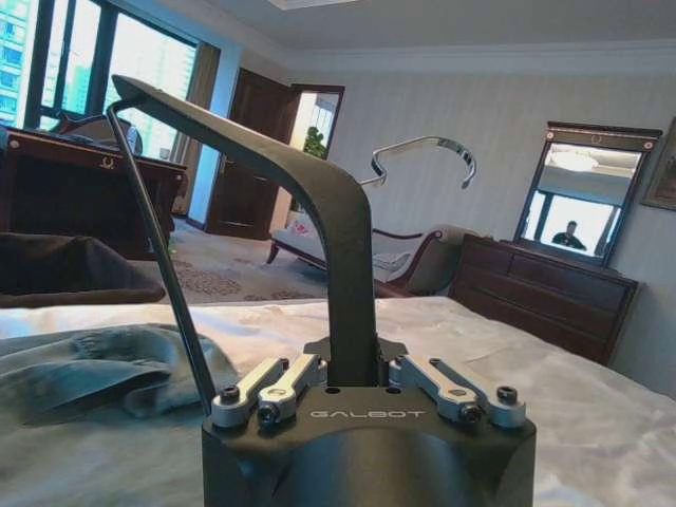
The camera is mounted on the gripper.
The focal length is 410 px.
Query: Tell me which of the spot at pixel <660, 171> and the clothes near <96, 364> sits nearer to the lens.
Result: clothes near <96, 364>
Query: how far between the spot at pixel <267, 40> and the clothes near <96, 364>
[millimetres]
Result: 5231
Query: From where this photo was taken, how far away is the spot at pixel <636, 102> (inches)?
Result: 114.0
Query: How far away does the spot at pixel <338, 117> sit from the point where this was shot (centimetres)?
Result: 474.6
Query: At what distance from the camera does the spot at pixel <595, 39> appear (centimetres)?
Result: 300.6
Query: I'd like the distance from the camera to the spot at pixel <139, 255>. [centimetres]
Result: 337.7
